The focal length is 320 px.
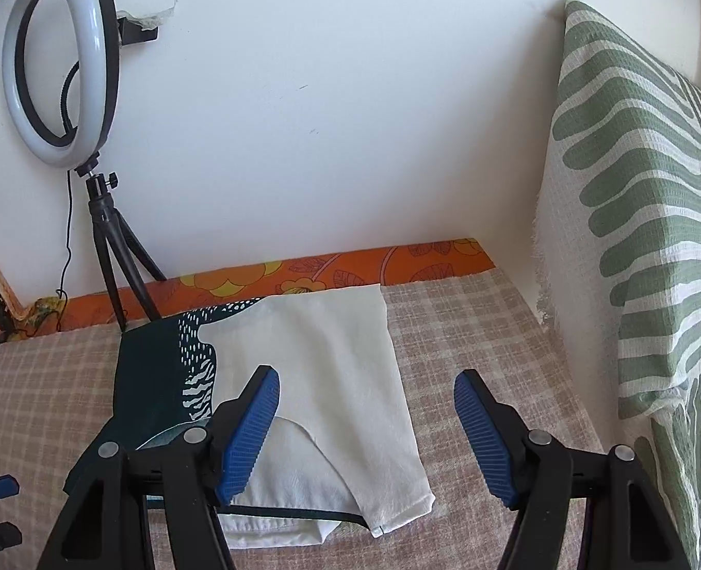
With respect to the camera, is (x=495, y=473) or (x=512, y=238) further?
(x=512, y=238)

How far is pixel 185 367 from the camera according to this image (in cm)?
24.9

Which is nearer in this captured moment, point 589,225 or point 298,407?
point 298,407

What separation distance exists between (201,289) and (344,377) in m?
0.27

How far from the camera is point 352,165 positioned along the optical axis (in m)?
0.36

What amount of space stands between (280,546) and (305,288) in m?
0.30

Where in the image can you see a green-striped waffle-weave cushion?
[660,212]

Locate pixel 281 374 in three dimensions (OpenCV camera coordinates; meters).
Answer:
(-0.056, 0.072, 0.247)

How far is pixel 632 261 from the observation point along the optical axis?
0.814 ft

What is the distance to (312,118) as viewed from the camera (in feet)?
1.04

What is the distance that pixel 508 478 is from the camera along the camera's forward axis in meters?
0.06

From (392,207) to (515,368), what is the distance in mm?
256

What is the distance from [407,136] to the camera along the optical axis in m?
0.35

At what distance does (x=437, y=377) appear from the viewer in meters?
0.30

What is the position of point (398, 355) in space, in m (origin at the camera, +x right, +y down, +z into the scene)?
(0.050, 0.074, 0.325)

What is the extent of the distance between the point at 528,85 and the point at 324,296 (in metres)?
0.37

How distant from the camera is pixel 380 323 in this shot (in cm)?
27.6

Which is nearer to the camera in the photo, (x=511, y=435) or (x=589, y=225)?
(x=511, y=435)
